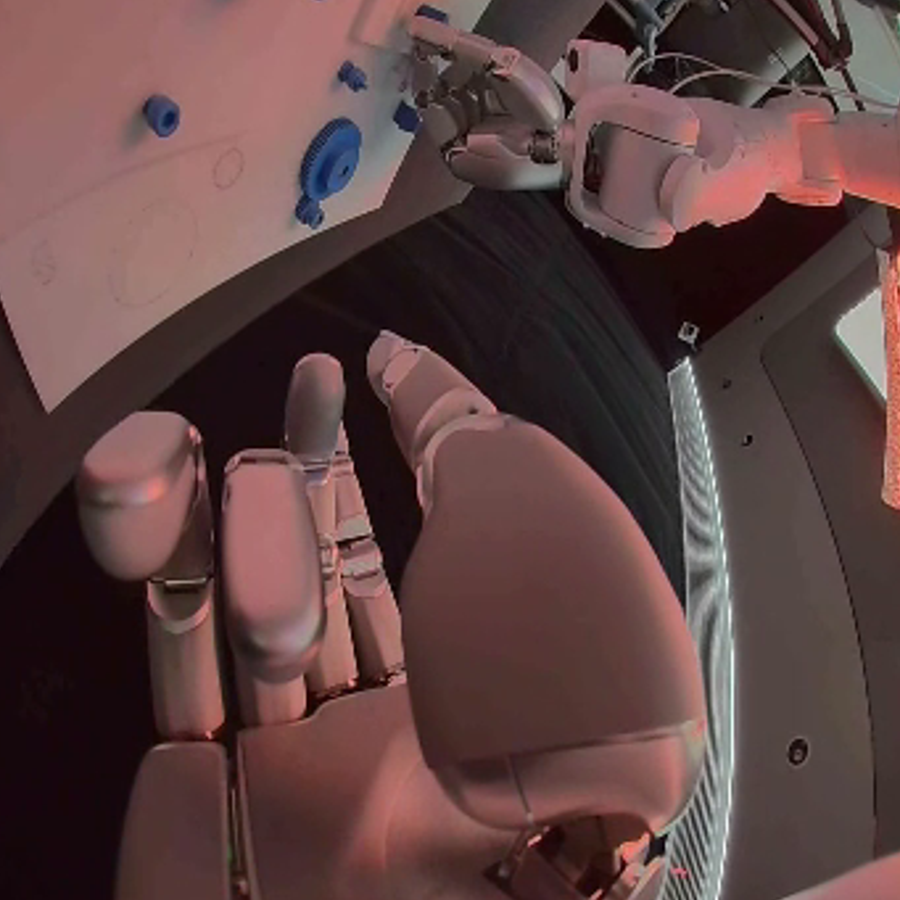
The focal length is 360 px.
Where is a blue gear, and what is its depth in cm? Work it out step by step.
Pixel: (333, 159)
Endpoints: (331, 122), (331, 193)
Size in pixels = 193 - 122 = 71 px
True size ≈ 4.6 cm
Distance from the camera = focal length · true size / size in pixels = 360 · 4.6 / 71 = 23.3 cm
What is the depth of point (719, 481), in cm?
149.9
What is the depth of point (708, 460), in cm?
161.4
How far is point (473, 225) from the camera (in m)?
1.435
